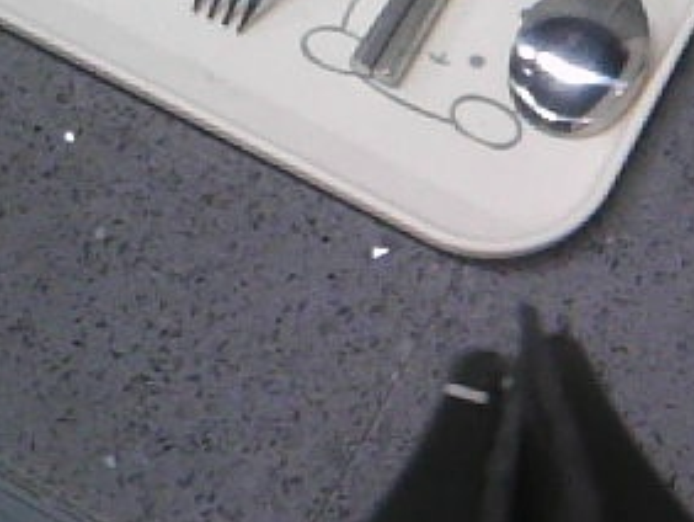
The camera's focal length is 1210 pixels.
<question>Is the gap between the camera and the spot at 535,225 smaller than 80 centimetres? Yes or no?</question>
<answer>yes</answer>
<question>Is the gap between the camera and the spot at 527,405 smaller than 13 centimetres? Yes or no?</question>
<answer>yes</answer>
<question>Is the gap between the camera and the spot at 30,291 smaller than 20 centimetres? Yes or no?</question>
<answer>no</answer>
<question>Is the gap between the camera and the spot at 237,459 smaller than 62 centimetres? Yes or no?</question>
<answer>yes</answer>
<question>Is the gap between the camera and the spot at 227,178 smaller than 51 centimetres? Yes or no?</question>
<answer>yes</answer>
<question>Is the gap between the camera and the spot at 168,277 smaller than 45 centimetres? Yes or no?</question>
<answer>yes</answer>
